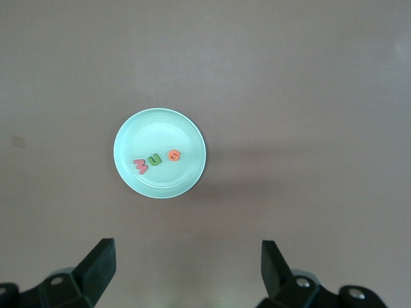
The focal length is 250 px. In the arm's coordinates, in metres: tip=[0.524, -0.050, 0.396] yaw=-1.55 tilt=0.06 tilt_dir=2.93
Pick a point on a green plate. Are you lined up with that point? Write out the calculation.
Green plate: at (160, 128)
Spot straight below the gripper: (202, 151)
Offset right in the image ≈ -0.093 m
Offset up in the image ≈ 0.052 m
Image right, in the arm's axes = (cos(yaw), sin(yaw)) = (cos(-1.55), sin(-1.55)) = (0.021, -1.000)
Image up, in the arm's axes = (-sin(yaw), cos(yaw)) = (1.000, 0.021)
Move = offset right · image right + offset up · image up = -0.093 · (0.021, -1.000) + 0.052 · (1.000, 0.021) = (0.050, 0.094) m
Goal = tip + move = (0.524, -0.050) + (0.050, 0.094) = (0.574, 0.044) m
Distance to move = √(0.050² + 0.094²) = 0.106 m
Lined up (within 0.02 m)? 0.106 ≥ 0.02, so no
